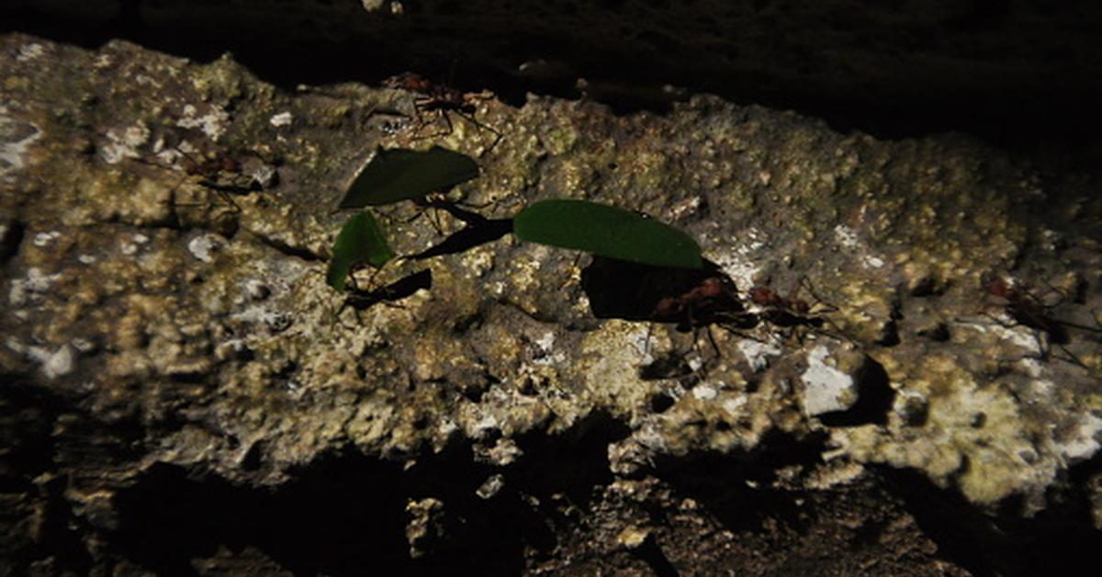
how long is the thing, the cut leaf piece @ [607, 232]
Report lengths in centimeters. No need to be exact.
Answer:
Roughly 2 cm.
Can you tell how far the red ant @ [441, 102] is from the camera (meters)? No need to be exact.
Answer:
Roughly 0.11 m.
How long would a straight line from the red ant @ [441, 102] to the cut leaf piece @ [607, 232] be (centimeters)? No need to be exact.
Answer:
Roughly 3 cm.
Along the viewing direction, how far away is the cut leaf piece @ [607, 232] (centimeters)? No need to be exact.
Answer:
Roughly 10 cm.
